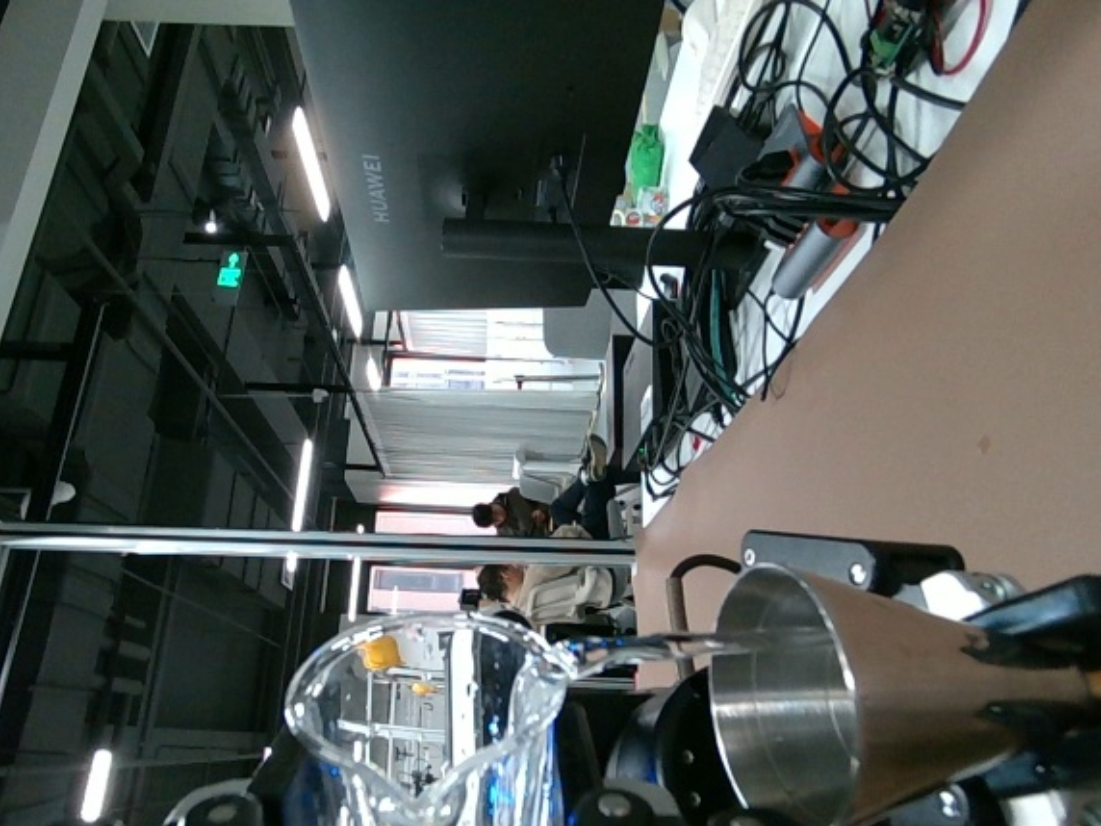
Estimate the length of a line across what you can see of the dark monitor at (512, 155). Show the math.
Actual span: about 31.1 cm
Endpoints: (328, 155), (626, 155)
Span in pixels = 626 - 328 = 298 px
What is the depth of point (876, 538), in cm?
49.3
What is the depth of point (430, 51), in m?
0.657
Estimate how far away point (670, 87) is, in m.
1.247
